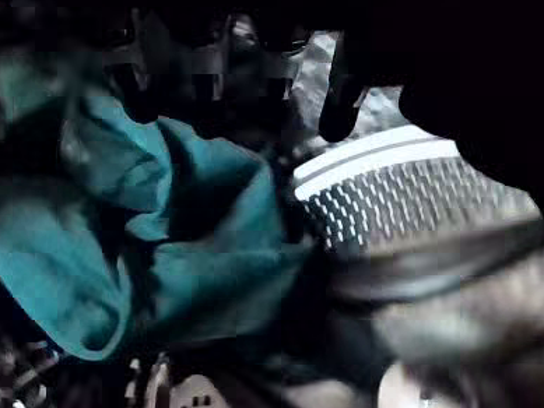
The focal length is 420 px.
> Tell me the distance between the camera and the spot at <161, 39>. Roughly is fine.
105 millimeters
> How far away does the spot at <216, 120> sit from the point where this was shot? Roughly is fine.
132 millimeters
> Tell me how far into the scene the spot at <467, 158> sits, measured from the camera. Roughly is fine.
68 millimeters
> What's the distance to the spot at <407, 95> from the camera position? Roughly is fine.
63 millimeters
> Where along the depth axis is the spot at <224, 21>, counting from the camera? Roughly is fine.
91 millimeters
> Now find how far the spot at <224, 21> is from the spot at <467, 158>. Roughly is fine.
58 millimeters
